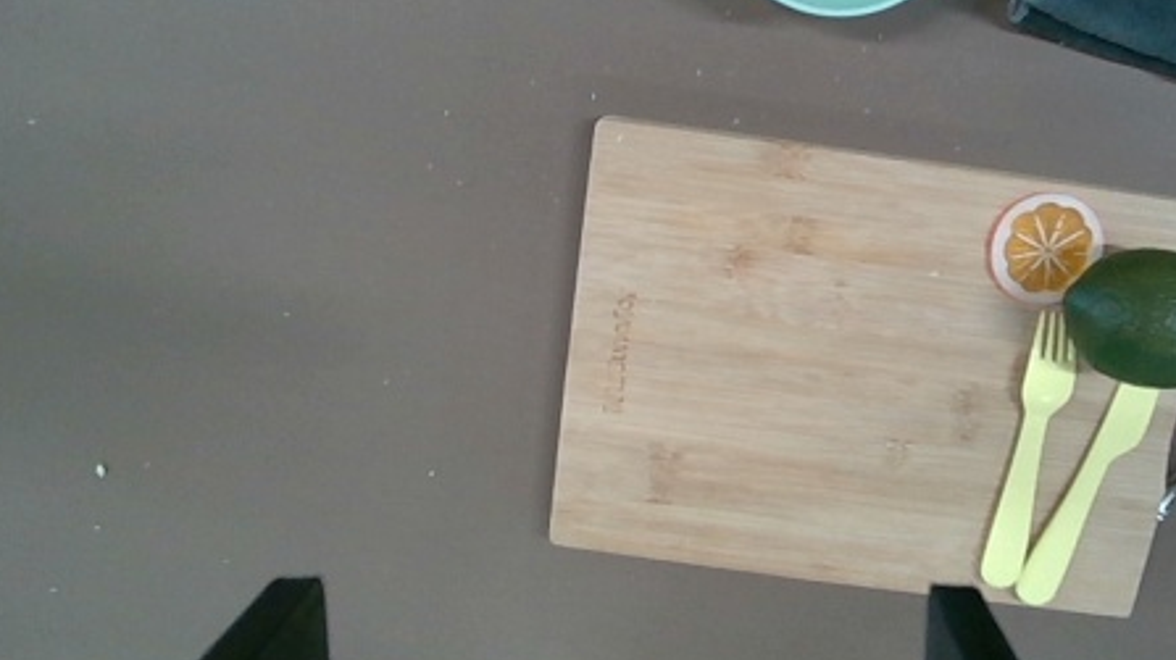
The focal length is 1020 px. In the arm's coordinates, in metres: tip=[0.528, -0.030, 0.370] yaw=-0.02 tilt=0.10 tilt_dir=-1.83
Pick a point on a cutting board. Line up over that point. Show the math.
Cutting board: at (798, 340)
Going straight down, the gripper lands at: (691, 204)
Offset right in the image ≈ 0.053 m
Offset up in the image ≈ -0.073 m
Image right, in the arm's axes = (cos(yaw), sin(yaw)) = (cos(-0.02), sin(-0.02)) = (1.000, -0.020)
Image up, in the arm's axes = (-sin(yaw), cos(yaw)) = (0.020, 1.000)
Move = offset right · image right + offset up · image up = 0.053 · (1.000, -0.020) + (-0.073) · (0.020, 1.000) = (0.052, -0.074) m
Goal = tip + move = (0.528, -0.030) + (0.052, -0.074) = (0.580, -0.104) m
Distance to move = √(0.052² + (-0.074)²) = 0.090 m
Lined up already (within 0.02 m)? 0.090 ≥ 0.02, so no
